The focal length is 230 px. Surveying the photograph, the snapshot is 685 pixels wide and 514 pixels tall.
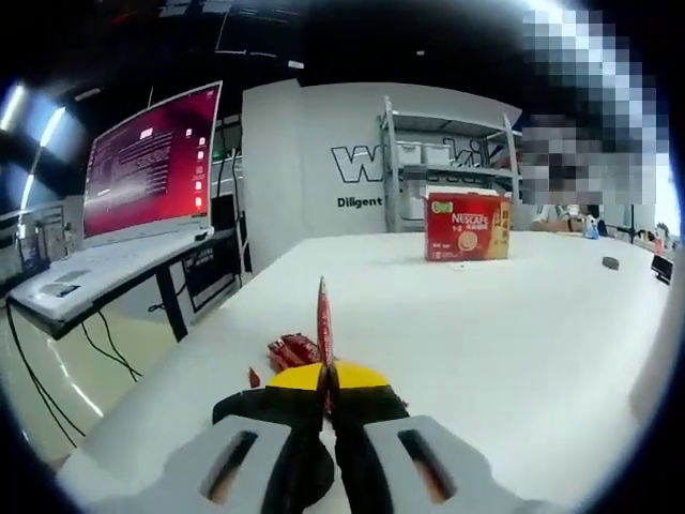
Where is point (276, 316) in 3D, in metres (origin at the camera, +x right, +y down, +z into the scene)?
(-0.087, 0.084, 0.320)

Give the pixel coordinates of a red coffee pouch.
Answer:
[322, 321]

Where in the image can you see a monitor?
(151, 161)

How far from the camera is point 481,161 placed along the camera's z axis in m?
2.381

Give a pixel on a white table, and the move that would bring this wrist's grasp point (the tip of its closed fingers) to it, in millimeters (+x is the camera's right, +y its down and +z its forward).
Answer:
(514, 321), offset (242, 33, 98)

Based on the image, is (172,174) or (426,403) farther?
(172,174)

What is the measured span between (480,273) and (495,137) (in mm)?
2999

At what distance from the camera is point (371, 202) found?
2664mm

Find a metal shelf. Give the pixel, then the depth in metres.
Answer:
(471, 170), 1.908 metres

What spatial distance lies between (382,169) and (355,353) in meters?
2.670

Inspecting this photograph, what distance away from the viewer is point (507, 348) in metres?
0.178

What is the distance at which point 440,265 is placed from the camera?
19.58 inches

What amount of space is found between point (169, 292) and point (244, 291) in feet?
0.561

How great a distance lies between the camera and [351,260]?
603mm

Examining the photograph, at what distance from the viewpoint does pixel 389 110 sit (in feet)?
5.804

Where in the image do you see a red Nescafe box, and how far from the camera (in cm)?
(467, 225), 48.8 cm

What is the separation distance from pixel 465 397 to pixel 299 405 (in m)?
0.151

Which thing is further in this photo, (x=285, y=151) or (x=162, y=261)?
(x=285, y=151)

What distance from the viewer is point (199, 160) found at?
0.255m

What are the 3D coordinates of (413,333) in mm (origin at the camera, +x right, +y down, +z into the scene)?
(93, 88, 247)

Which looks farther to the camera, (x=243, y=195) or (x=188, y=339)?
(x=243, y=195)

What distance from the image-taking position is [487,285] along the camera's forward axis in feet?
1.141
